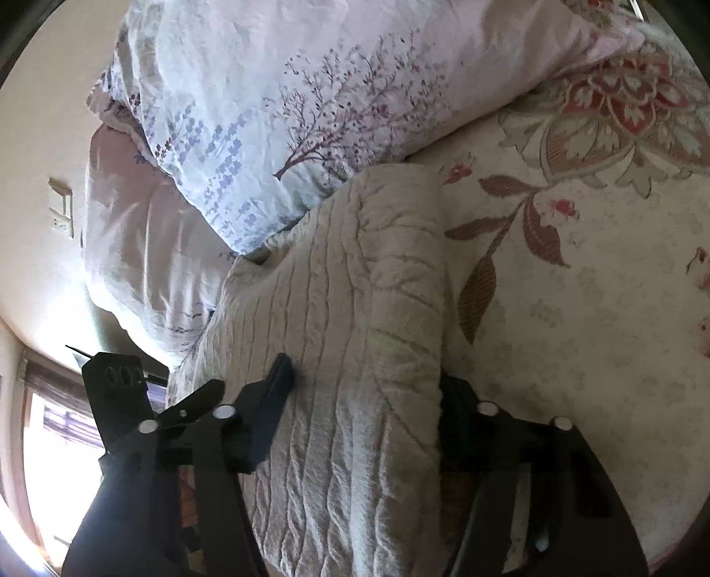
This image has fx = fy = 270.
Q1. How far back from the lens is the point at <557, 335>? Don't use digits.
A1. Eight centimetres.

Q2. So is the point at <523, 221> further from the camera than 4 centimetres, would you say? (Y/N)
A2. Y.

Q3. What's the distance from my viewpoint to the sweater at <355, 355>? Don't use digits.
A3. Ten centimetres.

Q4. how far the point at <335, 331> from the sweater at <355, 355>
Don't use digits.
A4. Two centimetres.

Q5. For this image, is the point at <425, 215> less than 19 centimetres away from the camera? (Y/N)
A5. Y.

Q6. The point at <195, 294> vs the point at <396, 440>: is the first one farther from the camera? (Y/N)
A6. Y.

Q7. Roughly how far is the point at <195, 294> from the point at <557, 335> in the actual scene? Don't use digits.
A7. Forty-one centimetres.

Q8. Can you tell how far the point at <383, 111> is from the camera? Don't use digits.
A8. Fourteen centimetres.

